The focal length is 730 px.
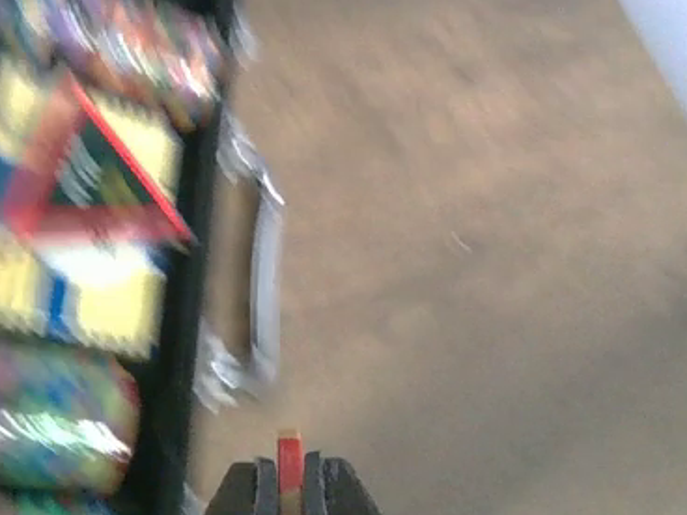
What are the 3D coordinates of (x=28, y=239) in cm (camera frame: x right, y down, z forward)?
(-10.2, -0.6, 22.9)

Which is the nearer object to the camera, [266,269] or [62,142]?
[62,142]

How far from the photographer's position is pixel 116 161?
0.247 metres

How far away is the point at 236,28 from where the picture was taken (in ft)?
0.992

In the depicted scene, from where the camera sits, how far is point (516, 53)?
19.51 inches

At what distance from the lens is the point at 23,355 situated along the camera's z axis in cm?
20.4

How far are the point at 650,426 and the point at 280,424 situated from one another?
252mm

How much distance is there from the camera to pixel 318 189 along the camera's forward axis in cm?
35.1

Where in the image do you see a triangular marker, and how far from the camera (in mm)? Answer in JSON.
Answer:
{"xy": [98, 167], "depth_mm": 244}

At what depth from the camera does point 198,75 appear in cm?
27.8

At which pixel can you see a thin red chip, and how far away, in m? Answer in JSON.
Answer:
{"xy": [288, 463], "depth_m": 0.088}

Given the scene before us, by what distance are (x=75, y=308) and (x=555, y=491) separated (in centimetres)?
26.0

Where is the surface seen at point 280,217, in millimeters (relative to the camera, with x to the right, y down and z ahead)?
(-29, -18, 331)

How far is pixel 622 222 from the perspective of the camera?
19.68 inches

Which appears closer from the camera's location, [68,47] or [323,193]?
[68,47]

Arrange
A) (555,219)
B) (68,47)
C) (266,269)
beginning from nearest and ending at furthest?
1. (68,47)
2. (266,269)
3. (555,219)

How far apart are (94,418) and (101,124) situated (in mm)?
101

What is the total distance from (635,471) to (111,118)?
0.337m

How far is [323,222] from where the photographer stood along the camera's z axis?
346 millimetres
